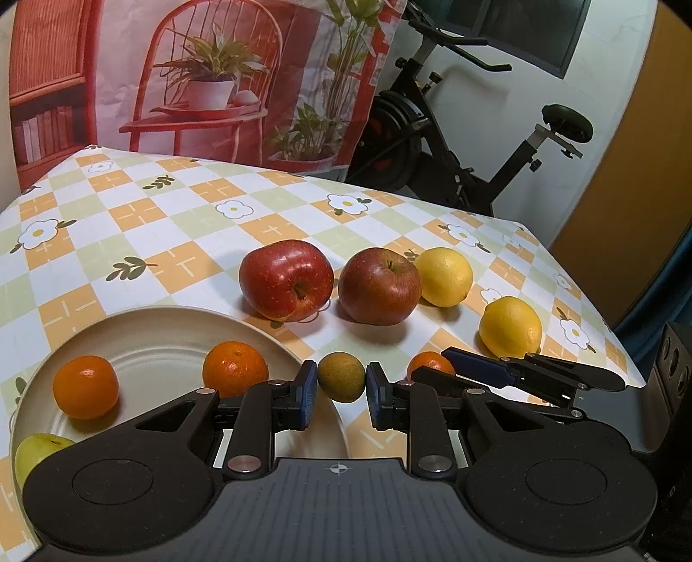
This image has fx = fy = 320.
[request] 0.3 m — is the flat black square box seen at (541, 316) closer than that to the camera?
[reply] I don't see any flat black square box in this image.
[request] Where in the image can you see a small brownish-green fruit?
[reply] (341, 376)
